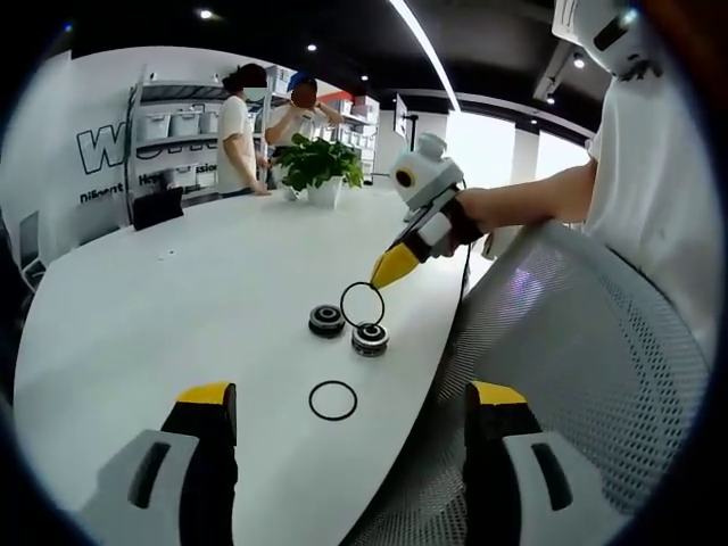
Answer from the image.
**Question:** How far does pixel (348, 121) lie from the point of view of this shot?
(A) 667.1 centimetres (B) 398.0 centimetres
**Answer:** B

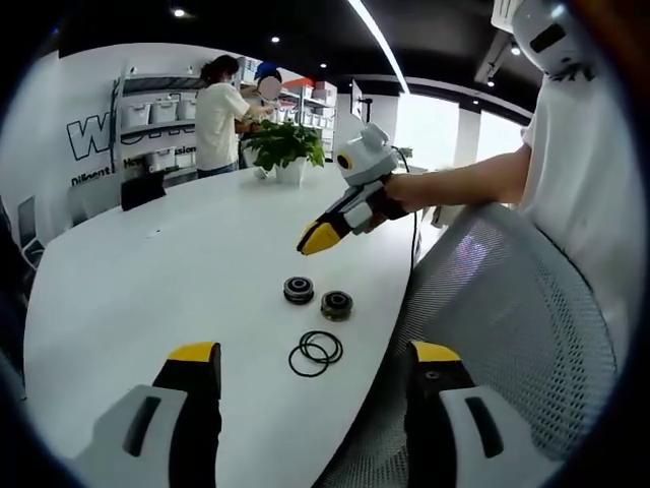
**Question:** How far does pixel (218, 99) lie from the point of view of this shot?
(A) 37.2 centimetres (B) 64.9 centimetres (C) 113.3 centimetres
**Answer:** C

